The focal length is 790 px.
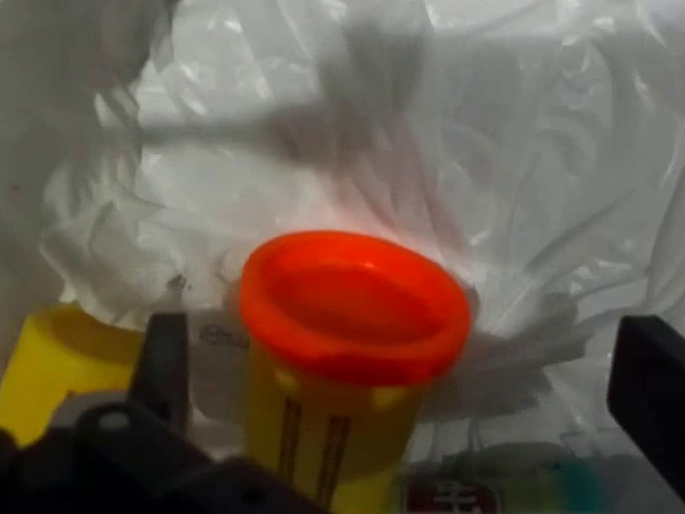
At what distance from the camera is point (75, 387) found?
6.75 inches

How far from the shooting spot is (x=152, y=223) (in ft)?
0.618

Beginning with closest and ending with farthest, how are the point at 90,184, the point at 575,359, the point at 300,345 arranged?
the point at 300,345 < the point at 90,184 < the point at 575,359

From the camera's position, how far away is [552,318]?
0.205 m

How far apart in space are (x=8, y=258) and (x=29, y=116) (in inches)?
1.30

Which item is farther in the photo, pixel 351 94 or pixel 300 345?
pixel 351 94

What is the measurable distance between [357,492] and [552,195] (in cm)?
8.3

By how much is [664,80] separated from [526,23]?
3.4 cm

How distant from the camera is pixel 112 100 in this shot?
179 mm

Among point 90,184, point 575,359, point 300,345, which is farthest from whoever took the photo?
point 575,359

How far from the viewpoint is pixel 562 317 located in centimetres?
20.5

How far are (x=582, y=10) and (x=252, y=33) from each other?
7.2 cm

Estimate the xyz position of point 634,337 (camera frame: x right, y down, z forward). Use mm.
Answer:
(54, 15, 158)

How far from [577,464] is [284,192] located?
0.106 metres

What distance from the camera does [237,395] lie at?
19.9cm

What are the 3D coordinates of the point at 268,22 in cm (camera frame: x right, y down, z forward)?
(-1.7, -5.3, 17.7)

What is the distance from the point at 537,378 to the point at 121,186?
11.4 cm

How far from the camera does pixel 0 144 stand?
166 mm

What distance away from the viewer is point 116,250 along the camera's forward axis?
7.36 inches

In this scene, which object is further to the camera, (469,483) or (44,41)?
(469,483)

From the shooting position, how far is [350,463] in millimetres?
174

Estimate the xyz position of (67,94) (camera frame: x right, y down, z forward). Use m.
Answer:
(-0.062, -0.037, 0.173)

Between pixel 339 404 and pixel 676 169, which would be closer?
pixel 339 404
